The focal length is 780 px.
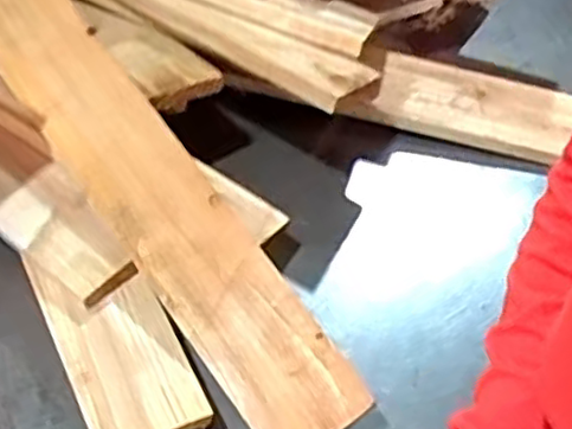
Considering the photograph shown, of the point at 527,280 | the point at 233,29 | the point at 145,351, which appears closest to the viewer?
the point at 527,280

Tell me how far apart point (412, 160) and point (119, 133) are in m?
0.271

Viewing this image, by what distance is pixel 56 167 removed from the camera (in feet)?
2.088

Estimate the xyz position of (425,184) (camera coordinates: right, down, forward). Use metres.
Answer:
(0.127, -0.026, 0.707)

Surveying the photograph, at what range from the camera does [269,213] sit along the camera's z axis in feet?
2.000

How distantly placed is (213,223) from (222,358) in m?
0.102

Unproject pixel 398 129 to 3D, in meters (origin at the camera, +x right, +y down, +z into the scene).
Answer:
(0.104, -0.076, 0.728)

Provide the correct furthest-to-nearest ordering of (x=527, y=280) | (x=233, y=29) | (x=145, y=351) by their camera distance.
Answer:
(x=233, y=29), (x=145, y=351), (x=527, y=280)

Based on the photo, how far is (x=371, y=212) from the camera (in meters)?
0.688

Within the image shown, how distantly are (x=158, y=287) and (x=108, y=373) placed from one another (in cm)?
6.9

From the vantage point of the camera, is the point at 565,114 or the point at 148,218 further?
the point at 565,114

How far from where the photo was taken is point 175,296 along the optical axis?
54.6 centimetres

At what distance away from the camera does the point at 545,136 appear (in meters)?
0.715

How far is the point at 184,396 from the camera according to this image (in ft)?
1.716

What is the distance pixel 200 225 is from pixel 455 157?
0.883 ft

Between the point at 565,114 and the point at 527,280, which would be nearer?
the point at 527,280

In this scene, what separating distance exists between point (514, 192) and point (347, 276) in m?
0.174

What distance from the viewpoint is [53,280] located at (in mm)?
580

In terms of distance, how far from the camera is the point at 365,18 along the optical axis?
2.290ft

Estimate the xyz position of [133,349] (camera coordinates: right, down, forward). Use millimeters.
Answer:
(-109, 97, 551)

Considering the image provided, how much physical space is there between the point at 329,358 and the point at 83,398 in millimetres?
170

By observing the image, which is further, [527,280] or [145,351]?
[145,351]

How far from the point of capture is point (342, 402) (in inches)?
19.72
